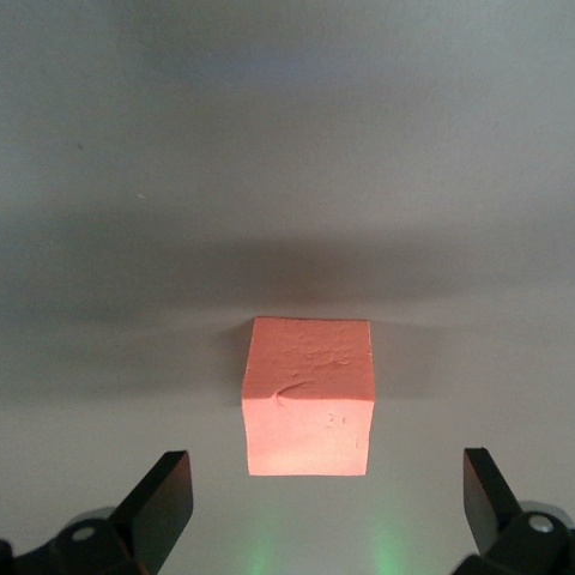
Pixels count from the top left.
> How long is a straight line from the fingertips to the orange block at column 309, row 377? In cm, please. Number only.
6.5
